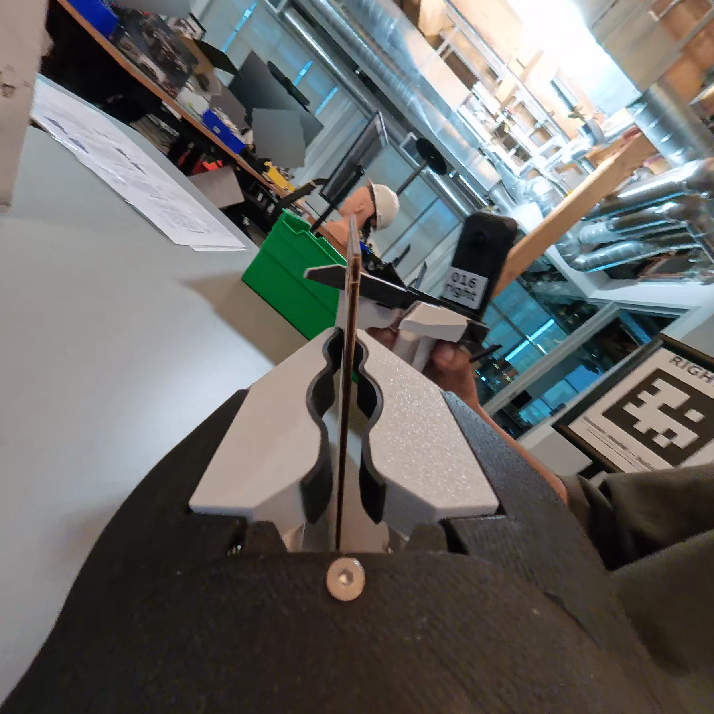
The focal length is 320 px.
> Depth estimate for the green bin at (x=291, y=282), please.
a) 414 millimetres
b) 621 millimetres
a
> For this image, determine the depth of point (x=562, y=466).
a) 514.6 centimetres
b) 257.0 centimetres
b
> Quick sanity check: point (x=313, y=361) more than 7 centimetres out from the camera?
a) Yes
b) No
a
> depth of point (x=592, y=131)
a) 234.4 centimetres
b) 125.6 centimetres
a
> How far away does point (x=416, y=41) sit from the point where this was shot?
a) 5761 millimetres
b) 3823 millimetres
b
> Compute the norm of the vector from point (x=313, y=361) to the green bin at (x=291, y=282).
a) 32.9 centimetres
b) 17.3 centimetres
a
